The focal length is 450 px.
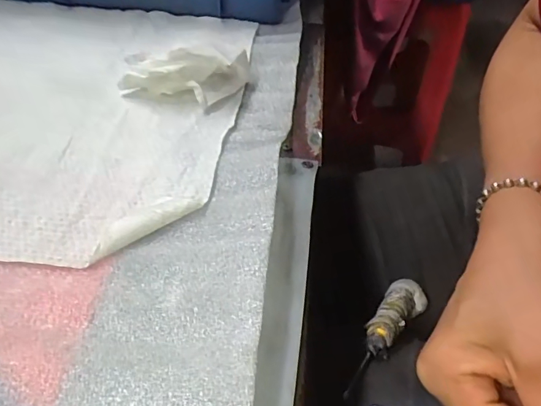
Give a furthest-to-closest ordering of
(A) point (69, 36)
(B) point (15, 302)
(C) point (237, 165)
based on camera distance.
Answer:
(A) point (69, 36), (C) point (237, 165), (B) point (15, 302)

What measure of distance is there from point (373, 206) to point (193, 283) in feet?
0.67

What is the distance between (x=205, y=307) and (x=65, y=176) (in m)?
0.14

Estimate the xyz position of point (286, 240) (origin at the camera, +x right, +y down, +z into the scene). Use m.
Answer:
(0.009, 0.020, 0.241)

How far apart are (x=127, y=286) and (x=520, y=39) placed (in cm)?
30.8

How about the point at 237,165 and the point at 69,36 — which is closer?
the point at 237,165

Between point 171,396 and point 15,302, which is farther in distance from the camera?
point 15,302

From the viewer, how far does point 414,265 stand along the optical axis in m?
0.35

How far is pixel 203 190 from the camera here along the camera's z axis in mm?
244

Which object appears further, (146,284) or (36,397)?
(146,284)

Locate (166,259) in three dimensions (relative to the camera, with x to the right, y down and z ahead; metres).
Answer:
(-0.050, 0.027, 0.214)

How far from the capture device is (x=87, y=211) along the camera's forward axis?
248mm

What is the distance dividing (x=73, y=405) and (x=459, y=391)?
16.3cm

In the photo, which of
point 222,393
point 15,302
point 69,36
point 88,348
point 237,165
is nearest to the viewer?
point 222,393

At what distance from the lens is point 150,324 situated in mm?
193

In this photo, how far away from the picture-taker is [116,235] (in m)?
0.22

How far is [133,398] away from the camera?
0.17m

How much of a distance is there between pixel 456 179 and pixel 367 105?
0.65 metres

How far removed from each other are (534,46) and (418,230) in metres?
0.15

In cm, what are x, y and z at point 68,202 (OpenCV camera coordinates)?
(-11.4, -0.1, 25.1)

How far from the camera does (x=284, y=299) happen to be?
21.8cm

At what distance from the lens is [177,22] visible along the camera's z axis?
1.372 ft

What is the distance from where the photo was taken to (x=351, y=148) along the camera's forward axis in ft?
3.61
